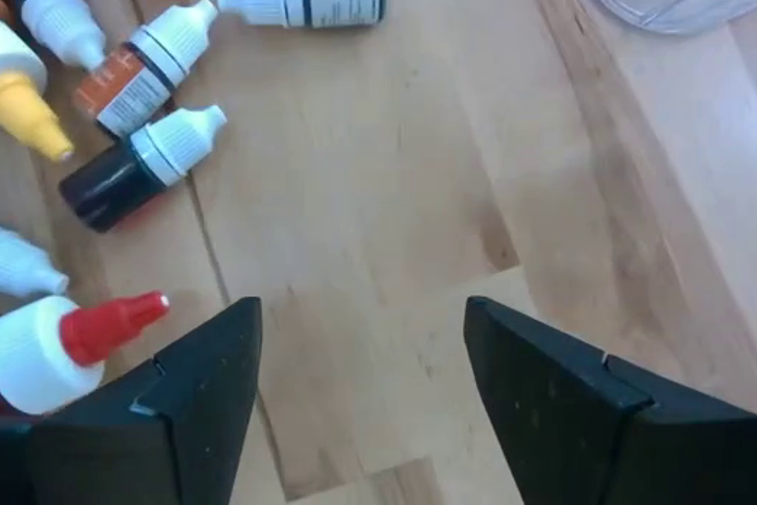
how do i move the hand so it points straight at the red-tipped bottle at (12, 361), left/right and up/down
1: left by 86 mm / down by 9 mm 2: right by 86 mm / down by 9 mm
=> 1
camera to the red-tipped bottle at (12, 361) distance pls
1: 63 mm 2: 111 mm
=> 2
